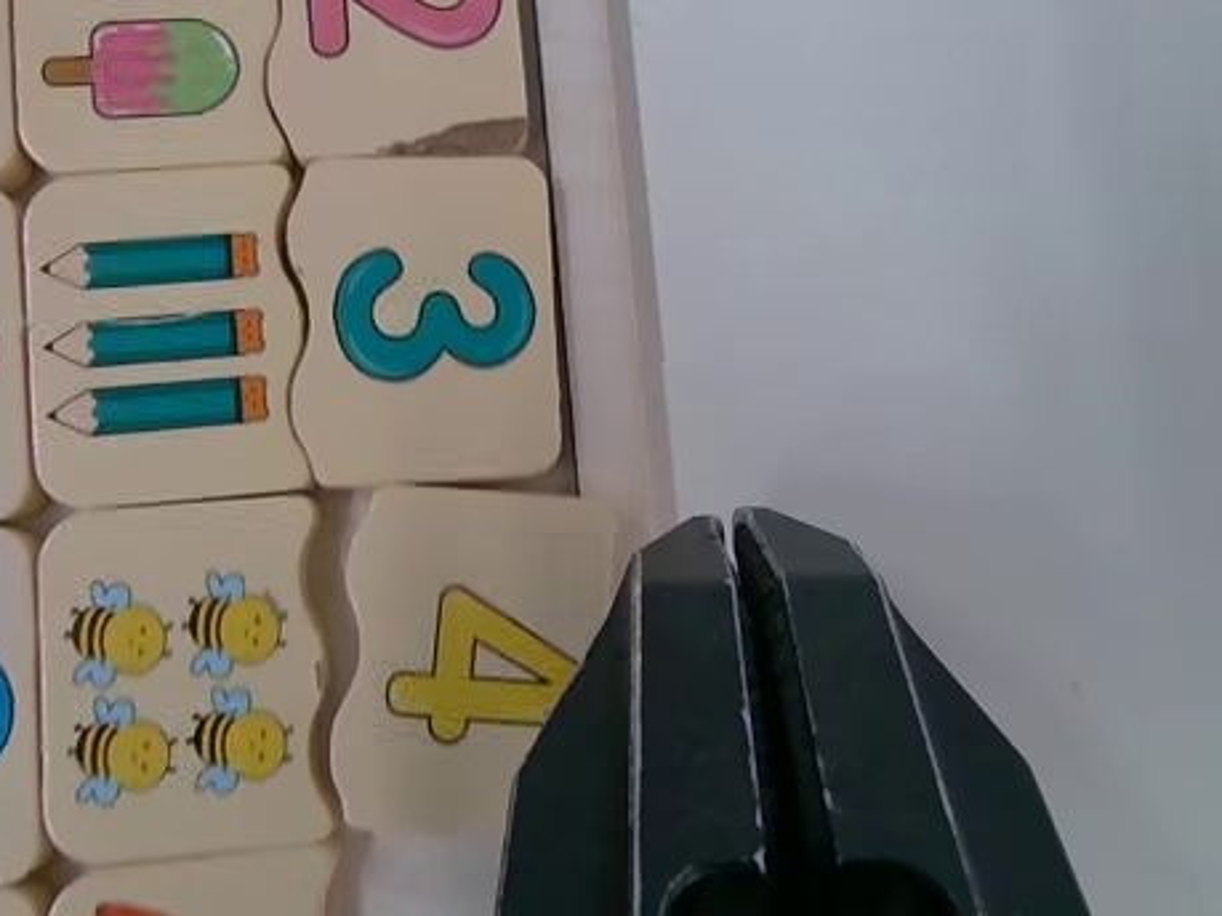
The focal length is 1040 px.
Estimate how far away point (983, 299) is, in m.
0.119
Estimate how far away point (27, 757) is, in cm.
10.2
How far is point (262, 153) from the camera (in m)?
0.111
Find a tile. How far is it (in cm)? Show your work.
Position in the image: (419, 251)
Edges: (418, 157), (429, 479)
Size in pixels = √((429 - 418)² + (479 - 157)²) = 322 px
Actual size ≈ 3.5 cm
Distance = focal length × actual size / size in pixels = 1040 × 3.5 / 322 = 11.3 cm
